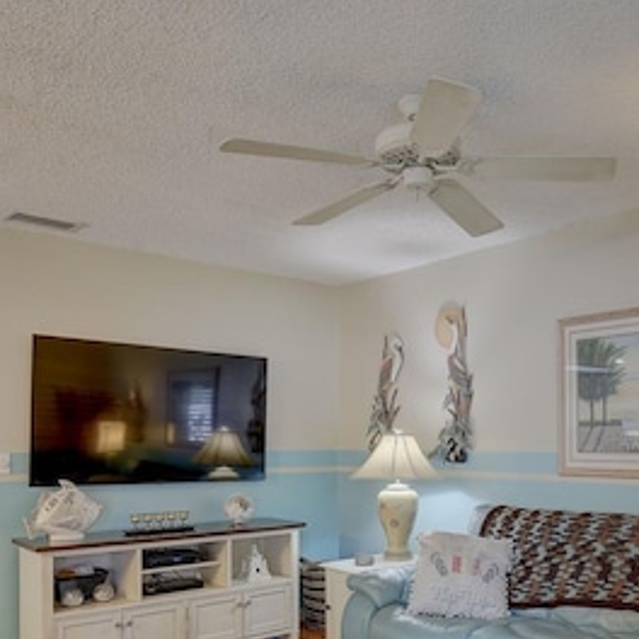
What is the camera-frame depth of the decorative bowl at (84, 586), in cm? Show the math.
Edge pixels: (54, 587), (115, 588)
Actual span parallel to the image plane ≈ 32.8 cm
Span in the image = √((115 − 54)² + (588 − 587)²) = 61 px
Focal length ≈ 740 px
Distance from the camera = focal length × actual span ÷ span in the image = 740 × 32.8 ÷ 61 = 397.9 cm
